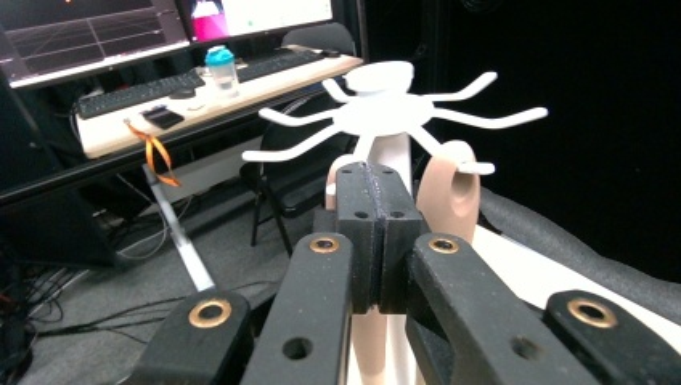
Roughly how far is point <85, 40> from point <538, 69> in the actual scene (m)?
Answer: approximately 1.57 meters
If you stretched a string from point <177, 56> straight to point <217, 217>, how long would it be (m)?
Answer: approximately 0.83 meters
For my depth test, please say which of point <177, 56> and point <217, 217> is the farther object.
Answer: point <217, 217>
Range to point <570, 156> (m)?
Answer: approximately 1.26 meters
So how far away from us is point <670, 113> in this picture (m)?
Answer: approximately 0.97 meters
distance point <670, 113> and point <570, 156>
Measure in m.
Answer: approximately 0.31 meters
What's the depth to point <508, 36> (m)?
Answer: approximately 1.23 meters
